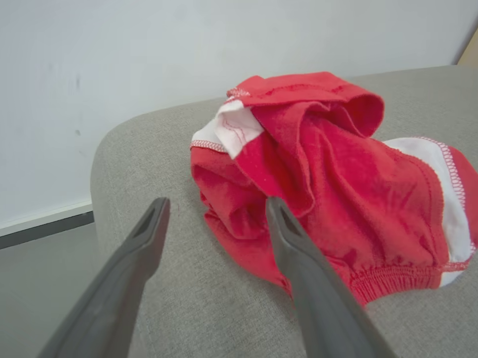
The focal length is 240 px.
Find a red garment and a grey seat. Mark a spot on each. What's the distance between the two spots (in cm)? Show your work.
Red garment: at (395, 185), depth ≈ 14.2 cm
Grey seat: at (216, 313), depth ≈ 15.3 cm
Offset across the image ≈ 13.4 cm
Depth offset = 15.3 - 14.2 = 1.1 cm
Distance = √(offset across the image² + depth offset²) = √(13.4² + 1.1²) = 13.4 cm
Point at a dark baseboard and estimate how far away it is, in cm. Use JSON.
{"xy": [19, 237], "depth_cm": 53.5}
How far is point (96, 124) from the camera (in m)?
0.463
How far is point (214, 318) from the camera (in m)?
0.151
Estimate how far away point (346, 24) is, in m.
0.517
